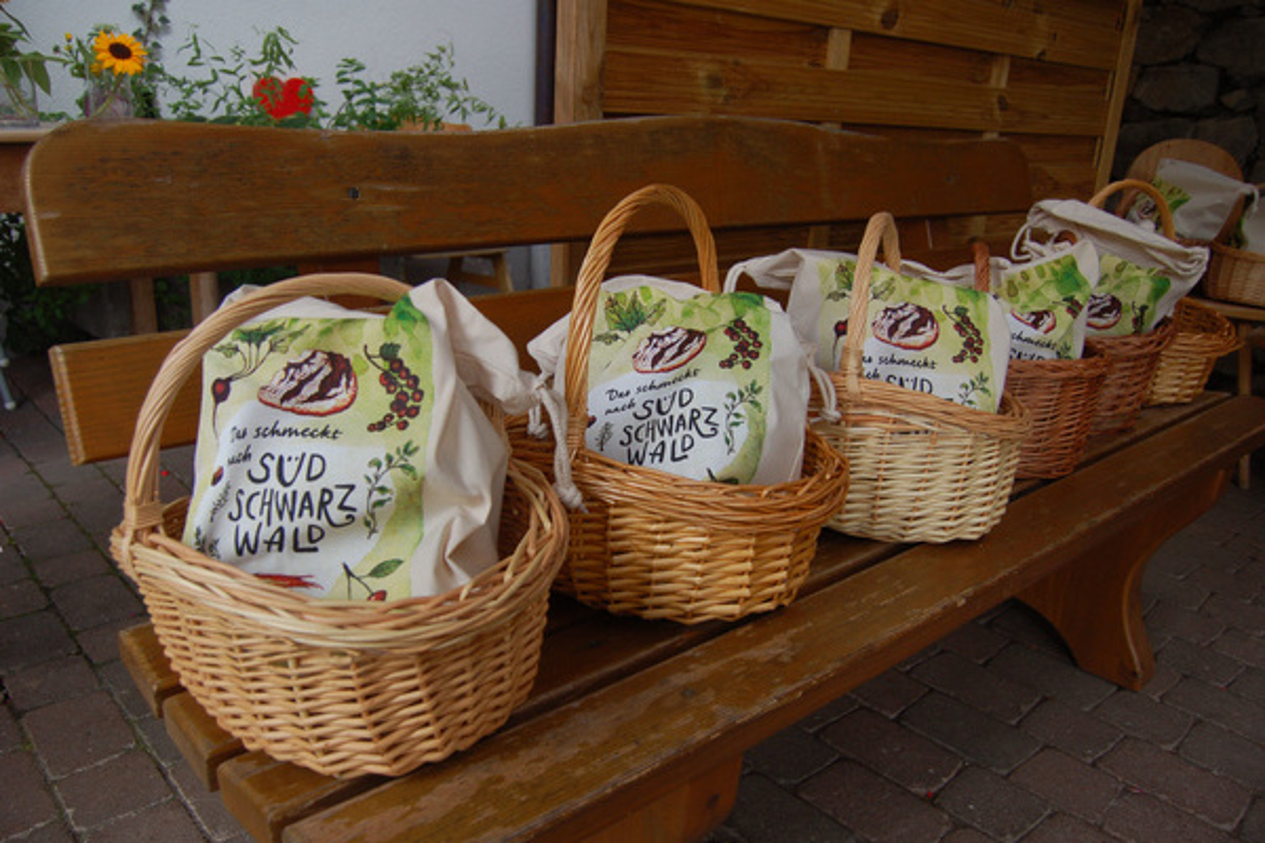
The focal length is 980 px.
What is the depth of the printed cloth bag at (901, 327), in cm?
137.5
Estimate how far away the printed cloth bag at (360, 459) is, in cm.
85.7
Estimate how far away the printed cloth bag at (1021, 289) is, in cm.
165.2
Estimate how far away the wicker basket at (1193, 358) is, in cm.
218.0
